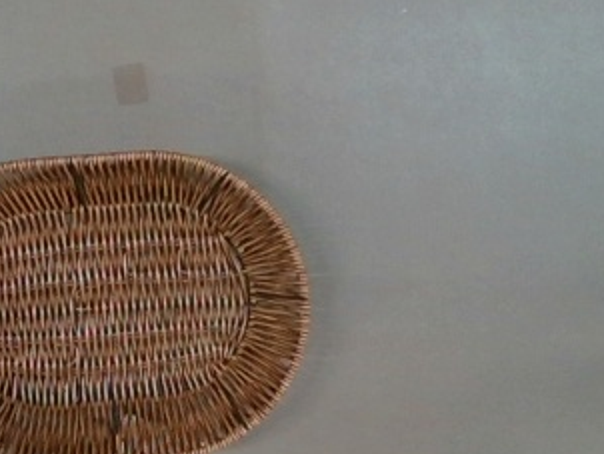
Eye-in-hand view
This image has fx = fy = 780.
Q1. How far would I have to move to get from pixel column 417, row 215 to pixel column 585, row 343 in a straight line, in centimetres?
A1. 16.6 cm

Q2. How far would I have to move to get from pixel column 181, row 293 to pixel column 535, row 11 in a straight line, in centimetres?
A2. 33.0 cm

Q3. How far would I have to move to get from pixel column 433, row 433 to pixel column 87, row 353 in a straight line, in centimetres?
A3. 27.3 cm

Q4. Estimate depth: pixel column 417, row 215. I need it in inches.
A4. 23.5 in

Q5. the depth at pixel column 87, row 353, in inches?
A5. 21.8 in

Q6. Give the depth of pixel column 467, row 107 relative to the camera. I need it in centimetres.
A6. 59.4 cm

